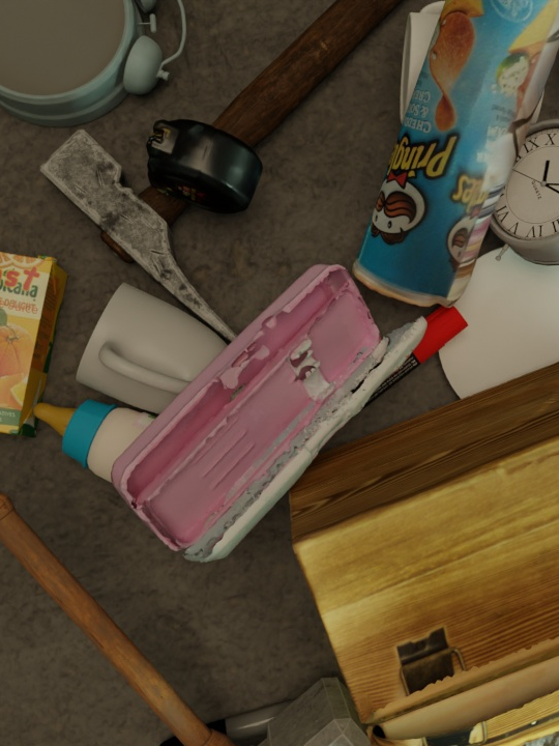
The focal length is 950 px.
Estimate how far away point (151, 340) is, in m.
0.570
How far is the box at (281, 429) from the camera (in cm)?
57.1
